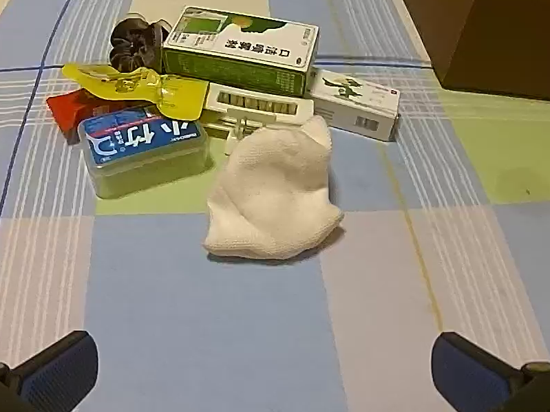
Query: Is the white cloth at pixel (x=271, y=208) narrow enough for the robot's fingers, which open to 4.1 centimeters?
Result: no
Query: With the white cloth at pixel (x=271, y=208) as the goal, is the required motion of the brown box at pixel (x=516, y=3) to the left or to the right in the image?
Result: left
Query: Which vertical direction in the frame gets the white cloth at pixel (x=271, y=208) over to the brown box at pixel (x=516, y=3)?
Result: up
